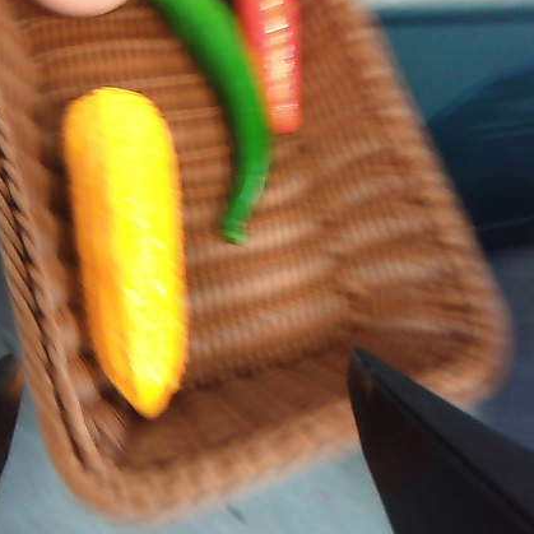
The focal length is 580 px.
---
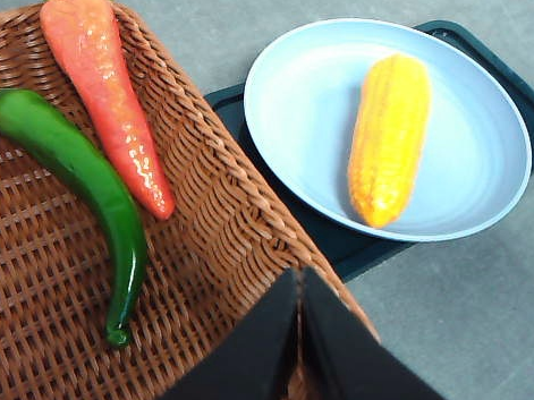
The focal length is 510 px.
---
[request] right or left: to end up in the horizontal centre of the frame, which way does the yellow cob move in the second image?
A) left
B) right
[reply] A
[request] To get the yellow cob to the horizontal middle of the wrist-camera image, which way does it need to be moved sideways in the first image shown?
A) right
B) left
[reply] A
